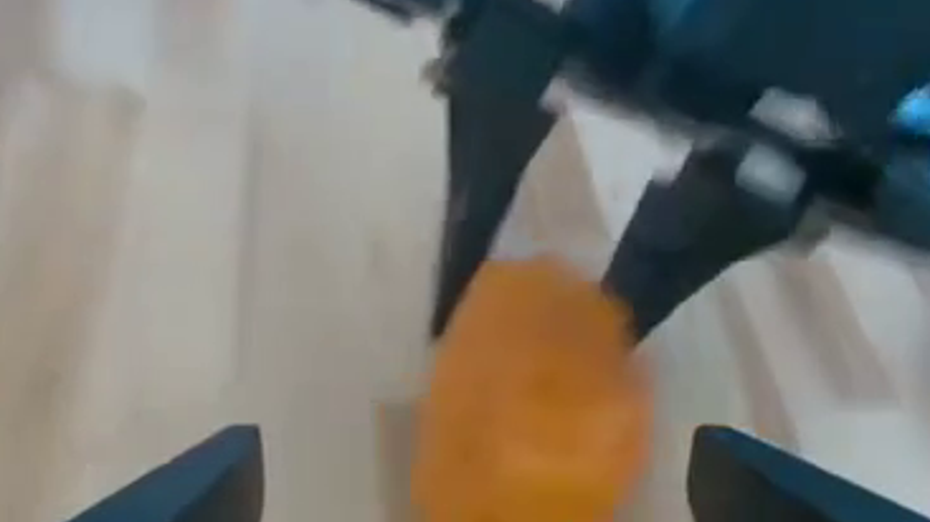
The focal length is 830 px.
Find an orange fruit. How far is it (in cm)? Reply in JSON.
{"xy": [538, 411], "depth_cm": 19.0}
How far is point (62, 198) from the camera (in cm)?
27.6
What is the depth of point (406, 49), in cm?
35.5
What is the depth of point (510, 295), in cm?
21.5
